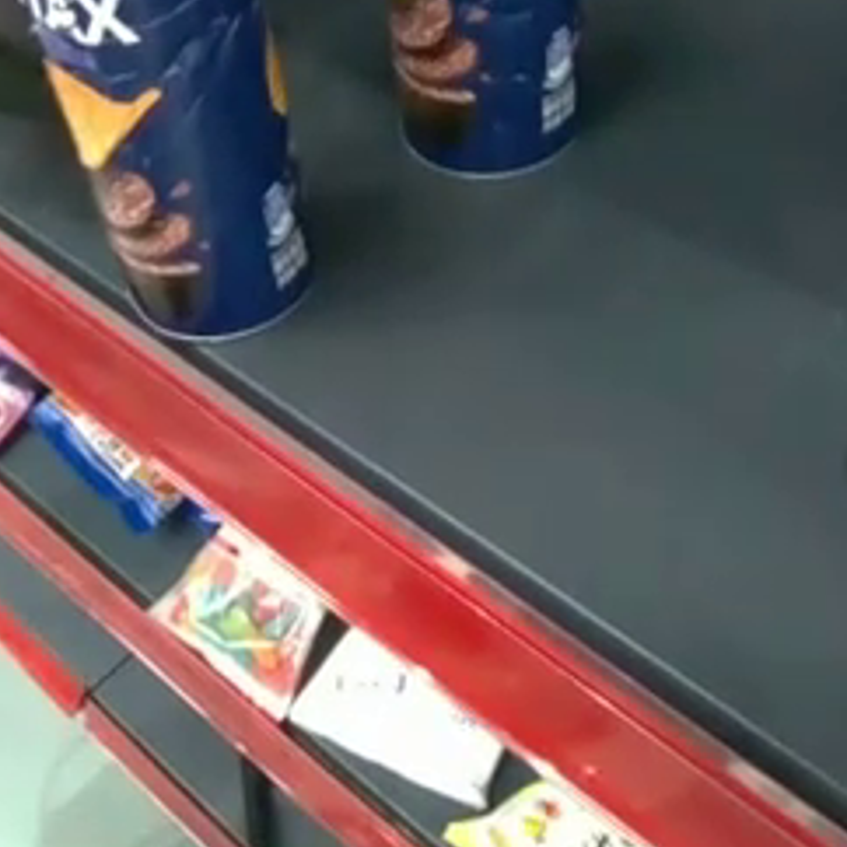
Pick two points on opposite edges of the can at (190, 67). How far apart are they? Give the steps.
Real size ~ 5.8 cm
Endpoints: (57, 94), (273, 51)
Size in pixels = sqrt((273 - 57)**2 + (94 - 51)**2) = 220 px
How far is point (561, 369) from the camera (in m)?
0.347
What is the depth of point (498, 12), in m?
0.345
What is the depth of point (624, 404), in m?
0.336
